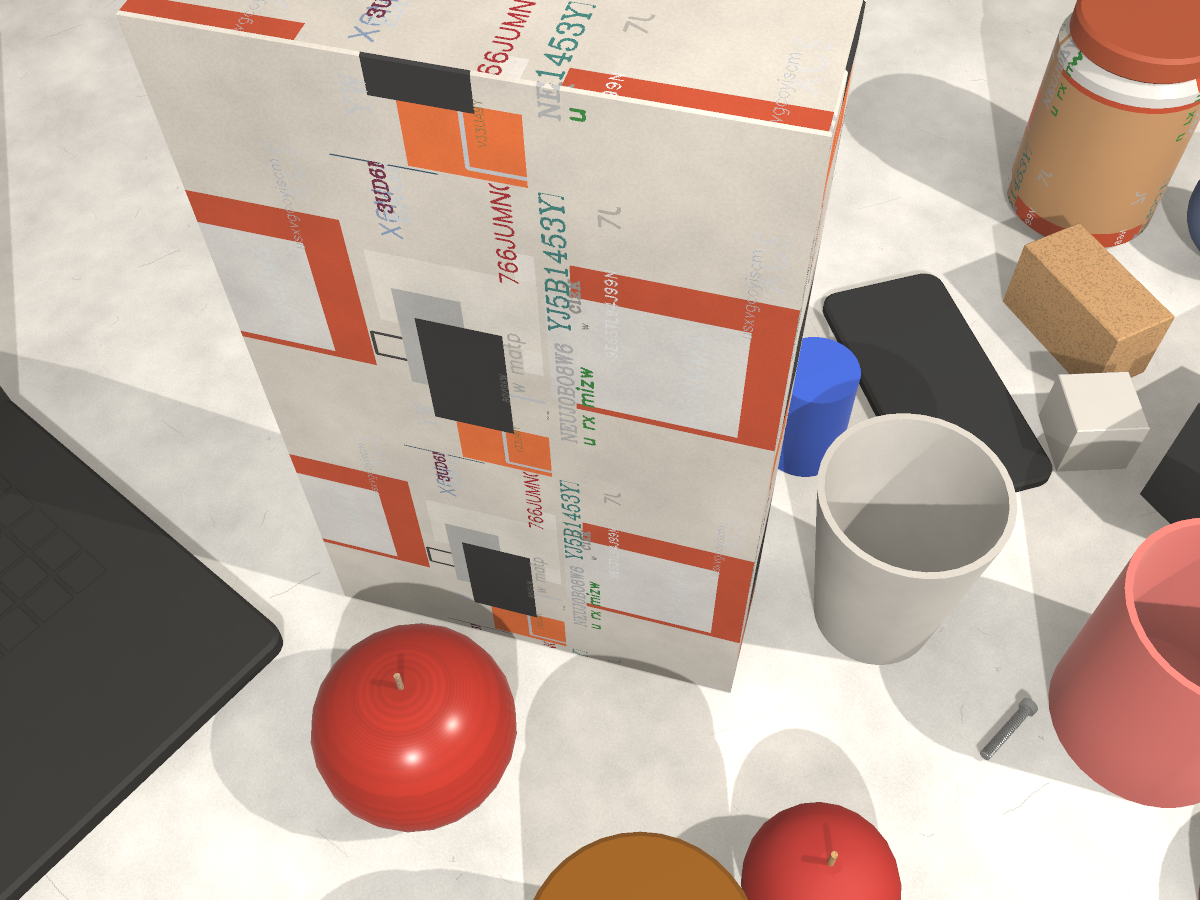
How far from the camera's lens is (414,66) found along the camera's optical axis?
0.984ft

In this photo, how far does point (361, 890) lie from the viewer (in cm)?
49.6

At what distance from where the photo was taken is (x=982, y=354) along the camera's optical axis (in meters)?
0.644

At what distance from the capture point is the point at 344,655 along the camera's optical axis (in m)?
0.489

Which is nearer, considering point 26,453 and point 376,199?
point 376,199

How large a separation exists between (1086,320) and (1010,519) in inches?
7.48

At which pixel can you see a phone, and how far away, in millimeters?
(933, 367), 639 millimeters

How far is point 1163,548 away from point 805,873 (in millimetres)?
195

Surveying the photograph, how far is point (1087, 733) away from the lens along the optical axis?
0.504 meters

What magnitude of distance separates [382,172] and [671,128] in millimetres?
87

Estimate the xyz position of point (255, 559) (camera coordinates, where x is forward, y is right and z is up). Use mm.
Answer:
(587, -168, -53)

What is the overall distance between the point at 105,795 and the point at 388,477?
7.43 inches

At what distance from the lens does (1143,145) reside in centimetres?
62.9

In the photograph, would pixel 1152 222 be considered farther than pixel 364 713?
Yes

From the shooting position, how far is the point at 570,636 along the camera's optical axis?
542 mm

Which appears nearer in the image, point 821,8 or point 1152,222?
point 821,8

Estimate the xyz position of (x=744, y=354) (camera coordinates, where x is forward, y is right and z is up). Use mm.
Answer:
(353, 42, 28)

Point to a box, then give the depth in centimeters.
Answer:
(521, 287), 35.7 centimeters

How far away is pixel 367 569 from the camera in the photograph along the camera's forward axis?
544 mm
